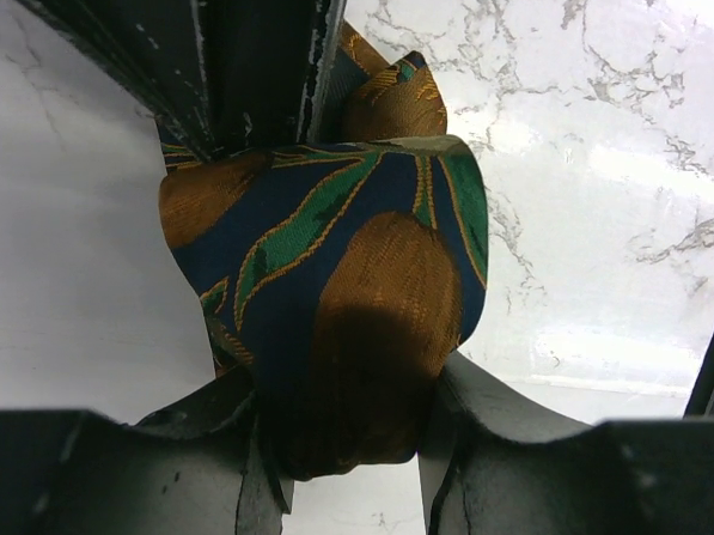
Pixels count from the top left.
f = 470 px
How much farther the point at (97,176) is than the point at (245,346) from the camera: four centimetres.
Looking at the point at (383,327) and the point at (420,24), what sits nearer the lens is the point at (383,327).
In this image, the depth of the point at (660,356) is roughly twenty centimetres.
The picture puts the point at (124,293) at a depth of fourteen centimetres.
The direct distance between the point at (97,176) and the point at (660,356) works out to twenty-two centimetres.
Taking depth into account, the point at (245,346) and the point at (420,24) are eleven centimetres apart.
